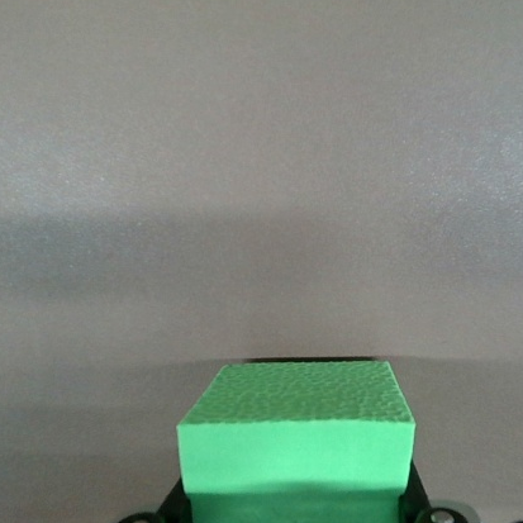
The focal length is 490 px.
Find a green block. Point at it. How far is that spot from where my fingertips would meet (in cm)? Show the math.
Where the fingertips would meet: pixel (302, 472), depth ≈ 16.4 cm
Green block: pixel (296, 450), depth ≈ 12.3 cm
Forward = object depth − fingertip depth = 12.3 − 16.4 = -4.1 cm
Right of the fingertips ≈ 0.1 cm
Down from the fingertips ≈ -2.1 cm
Straight-line distance = √(forward² + right² + down²) = √((-4.1)² + 0.1² + (-2.1)²) = 4.6 cm
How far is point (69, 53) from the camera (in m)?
0.173
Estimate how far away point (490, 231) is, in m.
0.182
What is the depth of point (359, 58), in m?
0.172
